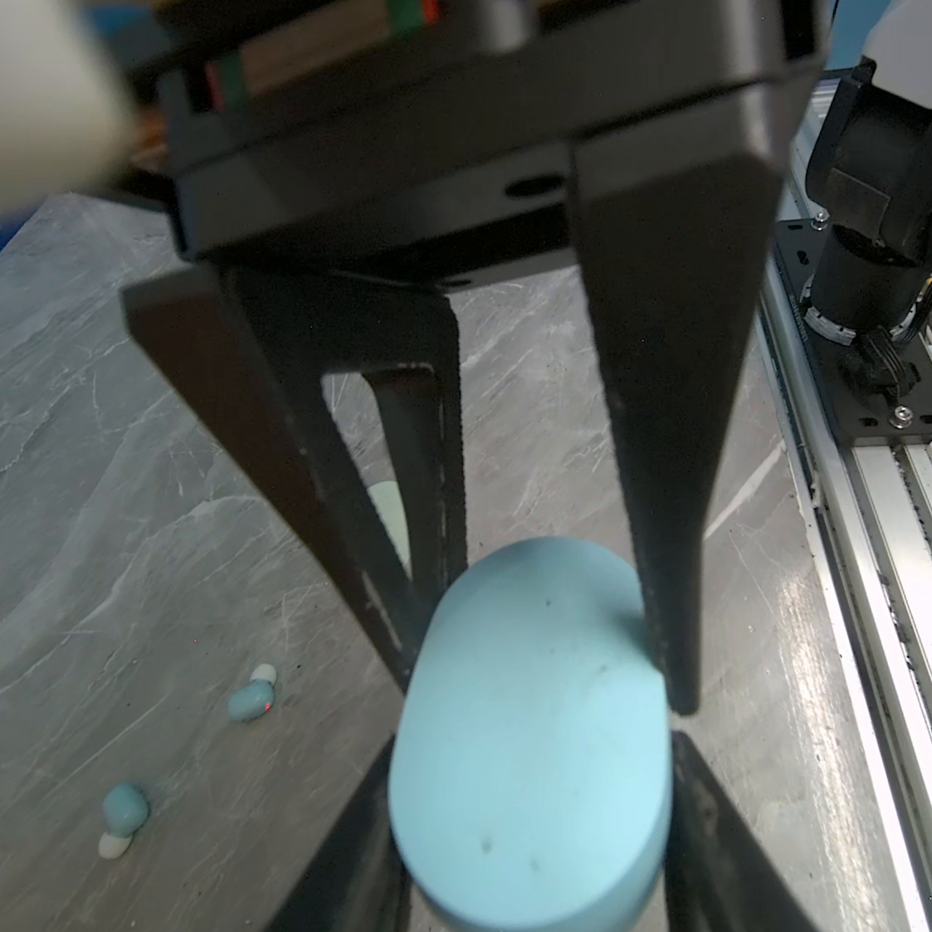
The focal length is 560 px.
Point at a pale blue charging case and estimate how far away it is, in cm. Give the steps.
Position in the image: (533, 768)
Endpoints: (394, 745), (670, 745)
Span in pixels = 670 - 394 = 276 px
Actual span ≈ 4.0 cm
Depth = focal length · actual span / span in pixels = 560 · 4.0 / 276 = 8.1 cm
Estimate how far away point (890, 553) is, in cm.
30.1
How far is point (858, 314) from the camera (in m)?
0.347
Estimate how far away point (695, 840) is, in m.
0.074
